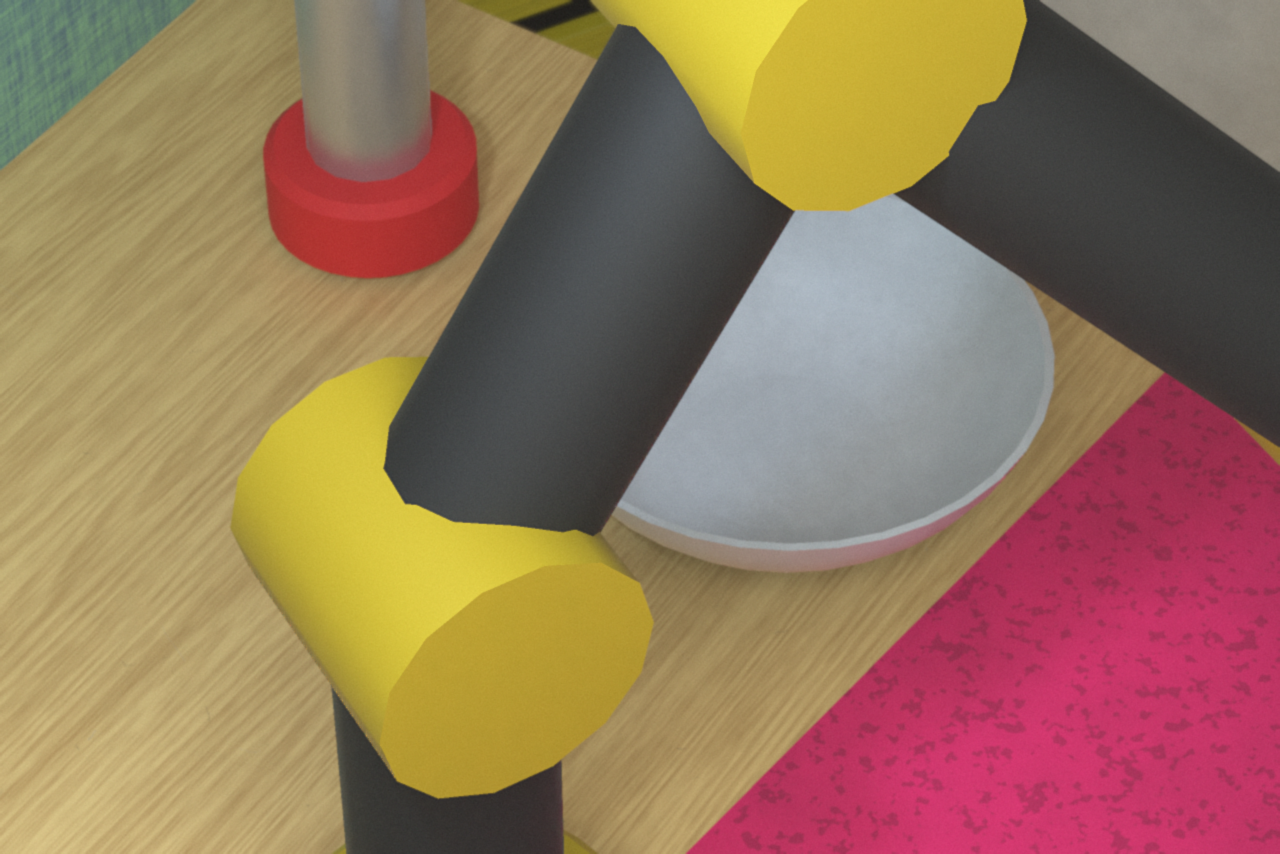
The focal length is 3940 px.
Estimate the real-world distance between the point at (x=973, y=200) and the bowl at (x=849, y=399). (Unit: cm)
37 centimetres.
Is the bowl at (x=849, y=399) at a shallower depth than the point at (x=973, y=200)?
No.
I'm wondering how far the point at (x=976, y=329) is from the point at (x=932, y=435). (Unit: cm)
4 centimetres.
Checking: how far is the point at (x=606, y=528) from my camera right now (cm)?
130 centimetres.
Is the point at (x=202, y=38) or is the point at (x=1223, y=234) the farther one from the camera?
The point at (x=202, y=38).
